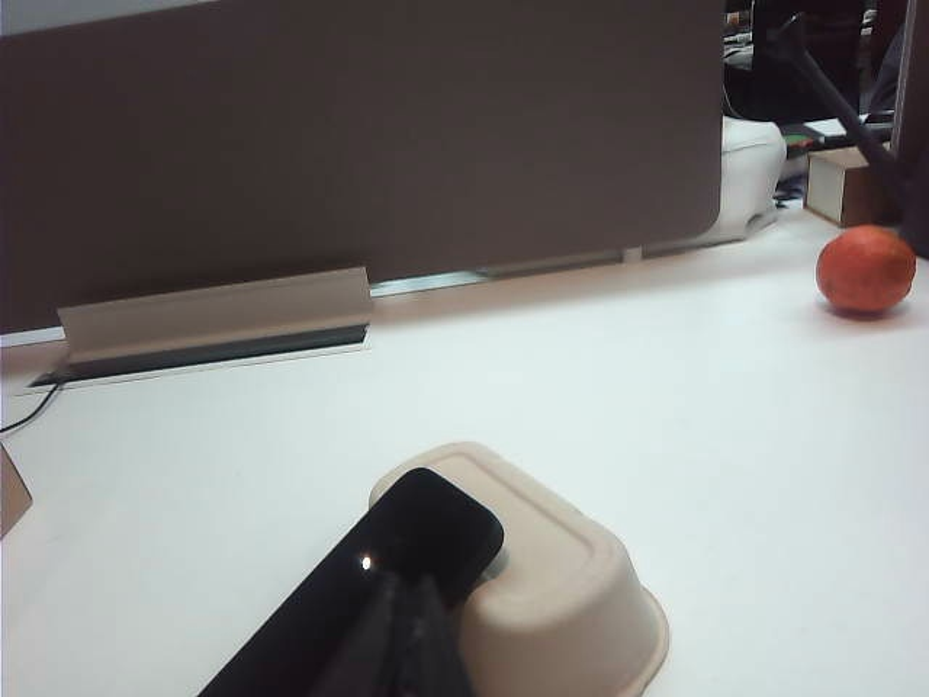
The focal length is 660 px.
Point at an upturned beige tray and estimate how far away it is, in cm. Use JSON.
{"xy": [559, 583], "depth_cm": 30.6}
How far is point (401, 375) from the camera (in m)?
0.64
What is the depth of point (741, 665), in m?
0.32
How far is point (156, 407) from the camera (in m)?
0.65
